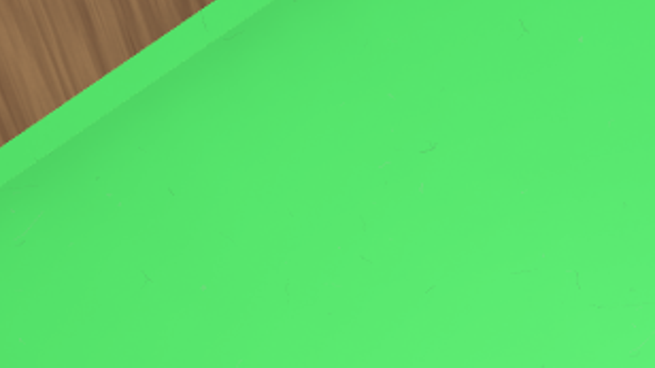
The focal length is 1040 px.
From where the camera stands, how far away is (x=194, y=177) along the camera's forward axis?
209 mm

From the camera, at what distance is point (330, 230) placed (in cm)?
21.0

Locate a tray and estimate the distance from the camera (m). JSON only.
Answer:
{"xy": [488, 203], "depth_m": 0.207}

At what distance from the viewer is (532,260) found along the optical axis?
0.687 feet

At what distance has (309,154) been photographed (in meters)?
0.207

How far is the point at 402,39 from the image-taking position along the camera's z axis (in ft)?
0.662

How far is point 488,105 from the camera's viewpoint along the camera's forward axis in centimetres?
20.3

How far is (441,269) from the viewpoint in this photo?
21.1 cm

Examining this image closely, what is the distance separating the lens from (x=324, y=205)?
209 mm
